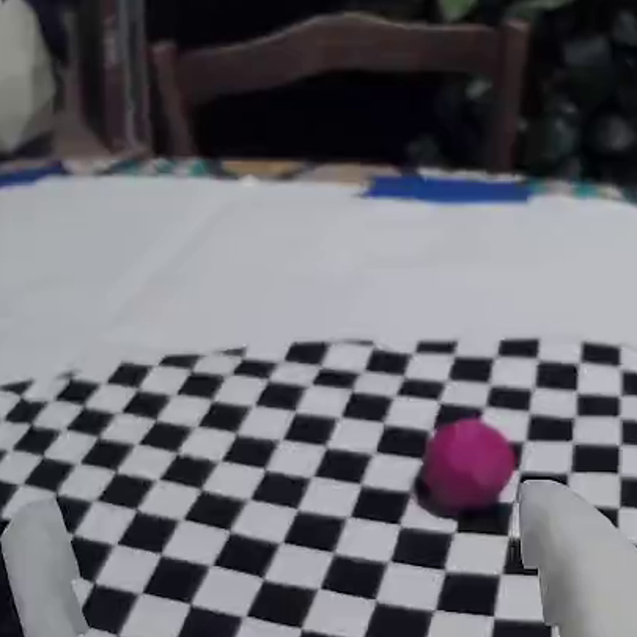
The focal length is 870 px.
Operator: Where would you grab the pink ball, its right or left side, to pull it out toward the nearest side edge of the image?
Robot: Right.
Operator: If the goal is to get the pink ball farther from the photo's vertical midline, should I tap its right or left side?
Robot: Left.
